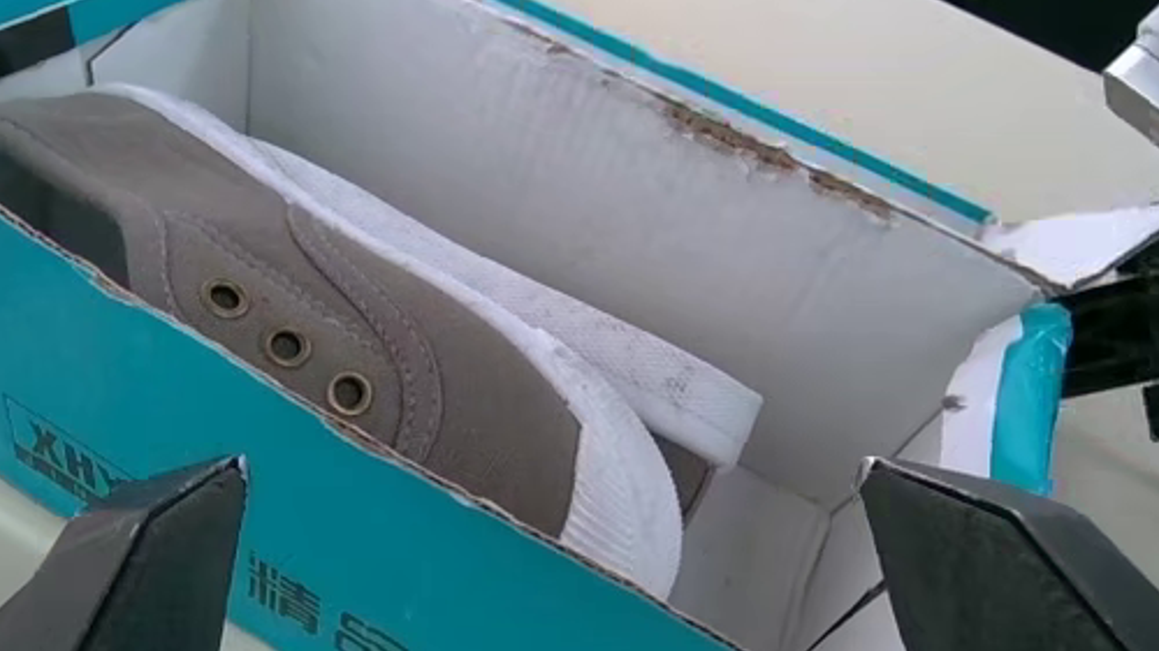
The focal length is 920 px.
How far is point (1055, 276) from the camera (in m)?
0.216
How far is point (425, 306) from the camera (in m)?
0.180
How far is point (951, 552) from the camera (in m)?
0.086
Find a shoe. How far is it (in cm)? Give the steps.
Location: (186, 216)
Opposite edges: (15, 102), (681, 532)
Size in the image = sqrt((681 - 15)**2 + (532 - 102)**2) = 793 px
Physical size ~ 15.4 cm
Depth = focal length * physical size / size in the image = 920 * 15.4 / 793 = 17.9 cm
